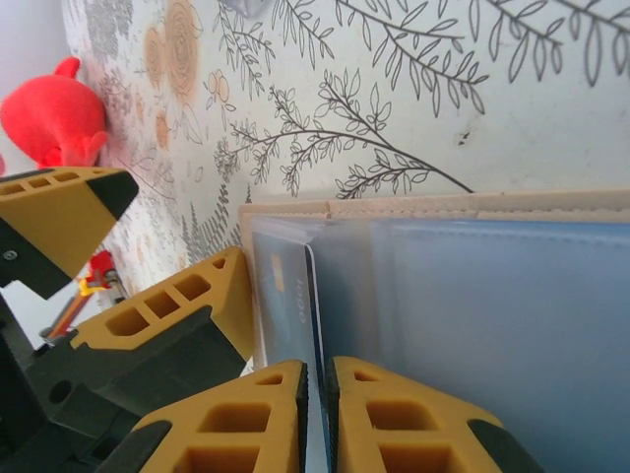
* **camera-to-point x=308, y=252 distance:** 4.6 inches
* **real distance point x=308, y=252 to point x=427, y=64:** 2.4 inches
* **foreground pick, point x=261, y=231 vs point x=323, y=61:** point x=323, y=61
